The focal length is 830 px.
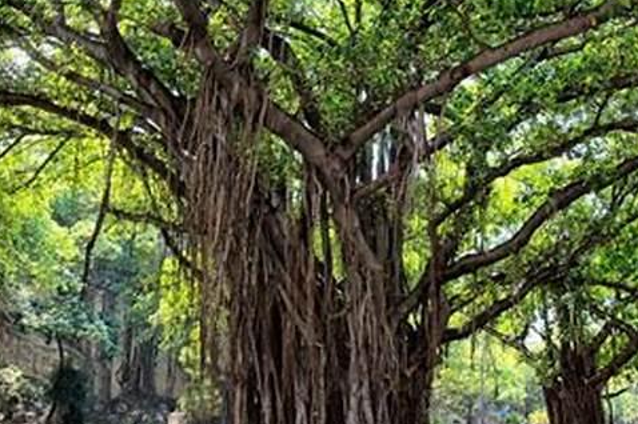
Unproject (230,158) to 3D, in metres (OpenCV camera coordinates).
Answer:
(-0.46, -0.28, 4.27)

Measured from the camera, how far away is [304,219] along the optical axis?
5.03 meters

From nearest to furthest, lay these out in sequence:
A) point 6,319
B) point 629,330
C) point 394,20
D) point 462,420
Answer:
point 394,20 → point 629,330 → point 6,319 → point 462,420

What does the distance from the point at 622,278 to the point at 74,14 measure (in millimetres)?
5830

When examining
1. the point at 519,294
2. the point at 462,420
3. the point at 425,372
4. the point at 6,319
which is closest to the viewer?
the point at 425,372

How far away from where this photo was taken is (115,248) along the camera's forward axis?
15.0 m

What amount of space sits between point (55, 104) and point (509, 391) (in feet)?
58.0

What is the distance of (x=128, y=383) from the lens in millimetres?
19422

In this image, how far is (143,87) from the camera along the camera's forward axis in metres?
4.56

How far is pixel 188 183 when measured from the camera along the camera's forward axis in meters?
4.38

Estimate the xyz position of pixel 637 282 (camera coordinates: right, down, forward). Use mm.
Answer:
(3141, 686, 8452)

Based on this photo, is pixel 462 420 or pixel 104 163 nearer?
pixel 104 163

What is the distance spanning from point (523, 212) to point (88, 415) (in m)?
12.6

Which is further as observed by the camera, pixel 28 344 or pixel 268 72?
pixel 28 344

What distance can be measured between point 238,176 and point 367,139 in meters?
0.83

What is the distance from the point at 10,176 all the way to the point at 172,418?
19.2 feet

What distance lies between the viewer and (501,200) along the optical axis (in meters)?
8.09

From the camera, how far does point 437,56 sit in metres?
4.56

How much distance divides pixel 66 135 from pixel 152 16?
1936mm

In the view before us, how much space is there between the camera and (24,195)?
8329mm

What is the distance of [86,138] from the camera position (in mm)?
6698

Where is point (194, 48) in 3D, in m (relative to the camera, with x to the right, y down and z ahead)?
(-0.62, -0.81, 4.07)

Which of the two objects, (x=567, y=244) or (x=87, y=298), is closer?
(x=567, y=244)
